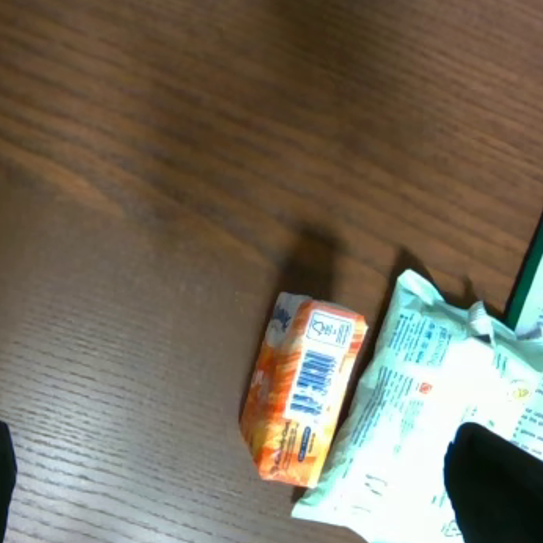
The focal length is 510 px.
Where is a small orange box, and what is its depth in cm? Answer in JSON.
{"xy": [314, 333], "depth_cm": 20.3}
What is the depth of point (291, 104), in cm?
25.4
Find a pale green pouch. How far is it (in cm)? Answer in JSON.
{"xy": [451, 375], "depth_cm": 23.4}
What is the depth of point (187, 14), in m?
0.248
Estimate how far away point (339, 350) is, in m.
0.204
